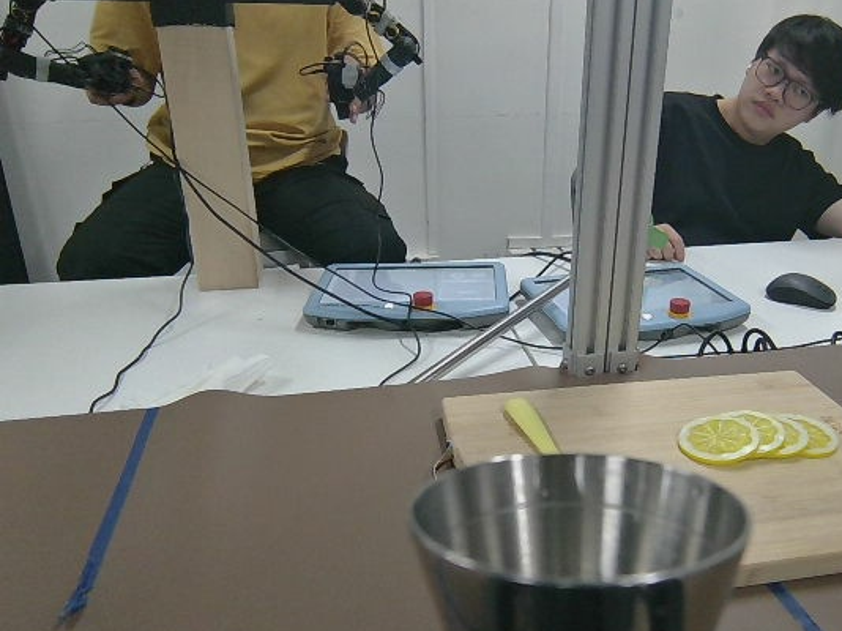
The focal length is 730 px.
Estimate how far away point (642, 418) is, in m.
0.58
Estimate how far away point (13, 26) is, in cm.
108.0
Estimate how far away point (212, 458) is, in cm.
55.3
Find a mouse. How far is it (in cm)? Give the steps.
Location: (793, 287)
Edges: (769, 284), (834, 295)
Size in pixels = sqrt((834 - 769)^2 + (295 - 284)^2) = 66 px
Real size ≈ 10.0 cm
Depth = focal length * real size / size in pixels = 730 * 10.0 / 66 = 110.6 cm
